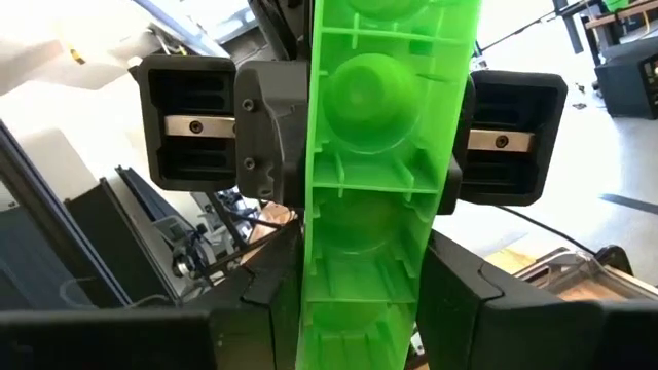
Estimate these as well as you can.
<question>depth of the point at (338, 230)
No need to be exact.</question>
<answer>4 in</answer>
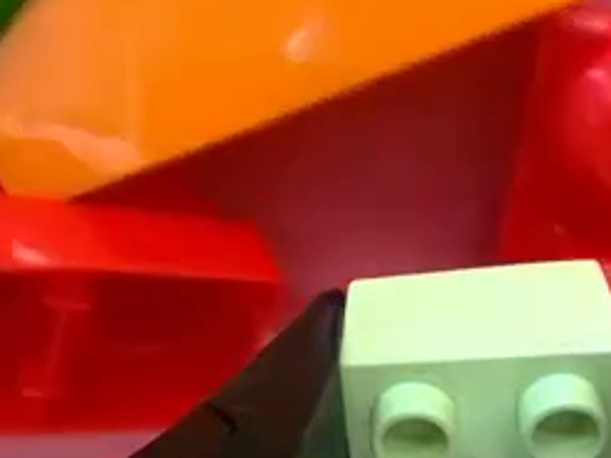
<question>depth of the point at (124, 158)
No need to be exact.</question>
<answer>5 in</answer>
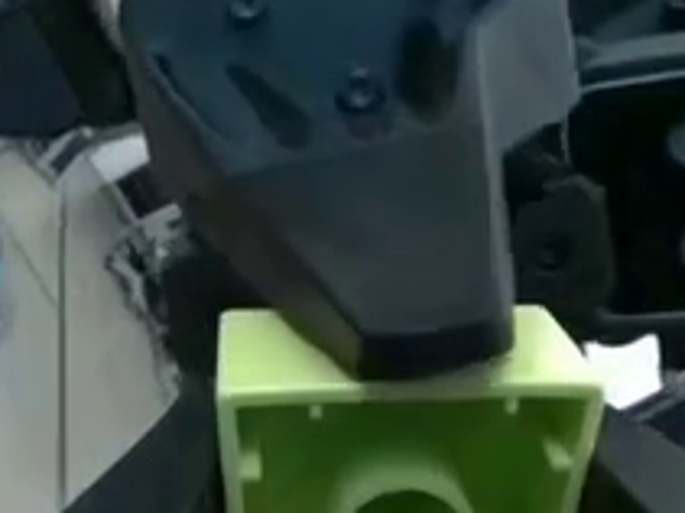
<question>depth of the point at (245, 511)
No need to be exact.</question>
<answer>3 in</answer>
